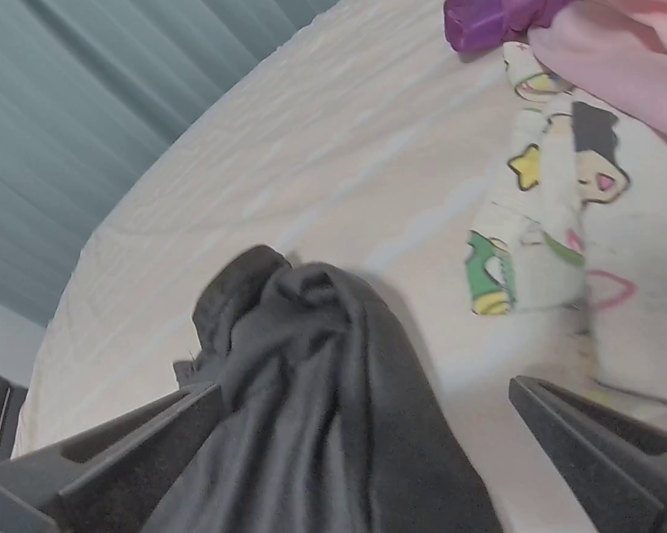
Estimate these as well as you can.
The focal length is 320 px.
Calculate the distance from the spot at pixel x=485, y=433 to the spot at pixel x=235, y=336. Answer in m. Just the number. 0.119
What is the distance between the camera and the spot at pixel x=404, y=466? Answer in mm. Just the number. 100
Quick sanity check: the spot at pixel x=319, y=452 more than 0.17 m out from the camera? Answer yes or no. No.
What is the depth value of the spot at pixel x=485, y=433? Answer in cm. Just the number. 10.3
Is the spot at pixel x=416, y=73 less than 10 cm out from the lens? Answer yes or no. No.
